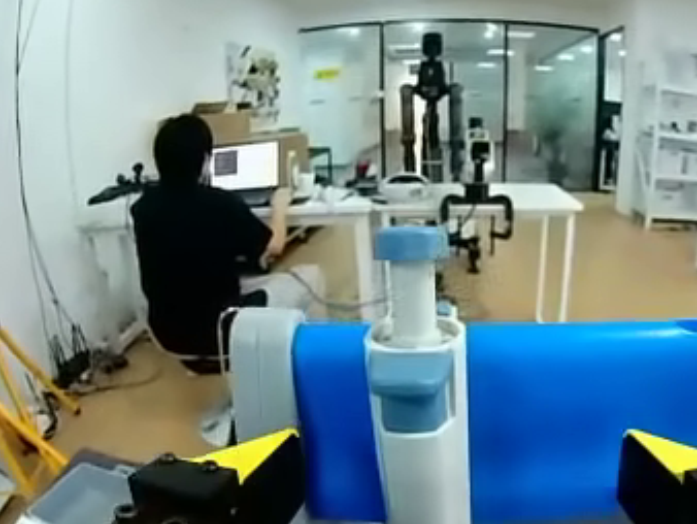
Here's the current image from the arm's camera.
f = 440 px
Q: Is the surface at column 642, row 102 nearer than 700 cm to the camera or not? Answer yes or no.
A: Yes.
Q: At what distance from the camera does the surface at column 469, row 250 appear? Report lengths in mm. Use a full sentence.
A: The surface at column 469, row 250 lies at roughly 2988 mm from the camera.
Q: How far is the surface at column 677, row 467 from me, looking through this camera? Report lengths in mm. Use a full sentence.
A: The surface at column 677, row 467 appears at a camera distance of 66 mm.
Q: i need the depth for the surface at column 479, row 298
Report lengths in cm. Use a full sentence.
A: The surface at column 479, row 298 sits 249.4 cm from the camera.
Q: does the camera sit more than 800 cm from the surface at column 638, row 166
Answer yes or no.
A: No.
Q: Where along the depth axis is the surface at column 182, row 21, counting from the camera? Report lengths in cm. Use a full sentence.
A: The estimated depth of the surface at column 182, row 21 from the camera is 297.0 cm.
